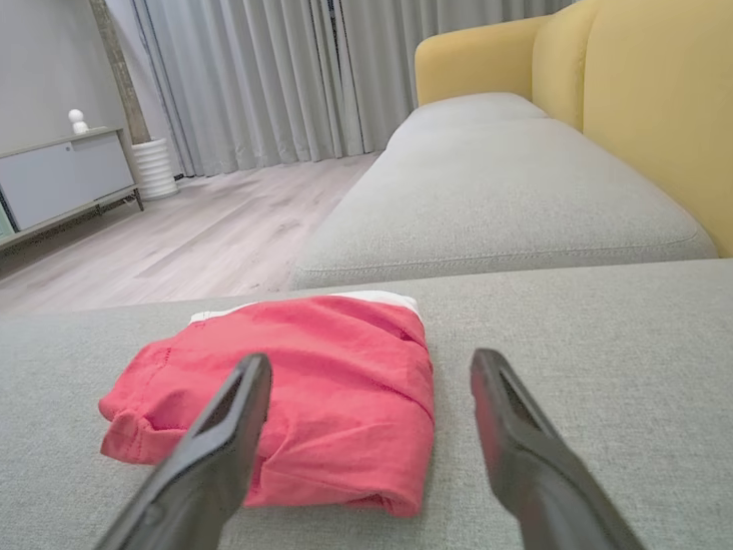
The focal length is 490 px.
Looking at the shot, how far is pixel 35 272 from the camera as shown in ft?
7.08

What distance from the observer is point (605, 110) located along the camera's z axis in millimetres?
1237

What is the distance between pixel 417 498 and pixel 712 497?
0.12 meters

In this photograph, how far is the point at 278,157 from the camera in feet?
12.88

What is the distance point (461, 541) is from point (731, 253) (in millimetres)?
591

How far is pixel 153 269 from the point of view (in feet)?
6.28

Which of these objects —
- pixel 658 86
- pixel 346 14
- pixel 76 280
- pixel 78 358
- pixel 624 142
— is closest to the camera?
pixel 78 358

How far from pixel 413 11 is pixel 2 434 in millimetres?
3644

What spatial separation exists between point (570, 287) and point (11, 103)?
3.17 m

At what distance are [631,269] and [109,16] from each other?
3556mm

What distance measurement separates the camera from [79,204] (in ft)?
8.42

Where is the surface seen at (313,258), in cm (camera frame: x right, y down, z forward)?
(-7.3, -2.1, 68.8)

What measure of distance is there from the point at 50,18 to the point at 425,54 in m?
2.18

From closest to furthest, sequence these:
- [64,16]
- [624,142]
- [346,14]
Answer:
[624,142]
[64,16]
[346,14]

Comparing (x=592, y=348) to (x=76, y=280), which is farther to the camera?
(x=76, y=280)

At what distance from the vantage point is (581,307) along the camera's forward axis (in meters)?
0.36

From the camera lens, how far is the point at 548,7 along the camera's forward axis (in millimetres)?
3270

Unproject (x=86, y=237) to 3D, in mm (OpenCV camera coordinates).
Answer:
(-1472, -193, 2609)

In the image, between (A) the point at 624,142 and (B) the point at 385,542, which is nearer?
(B) the point at 385,542

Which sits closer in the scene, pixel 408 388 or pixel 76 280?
pixel 408 388

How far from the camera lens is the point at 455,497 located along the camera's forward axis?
0.21 meters

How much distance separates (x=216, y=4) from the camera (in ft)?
11.84

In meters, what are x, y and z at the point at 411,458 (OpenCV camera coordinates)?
(0.019, 0.078, 0.203)
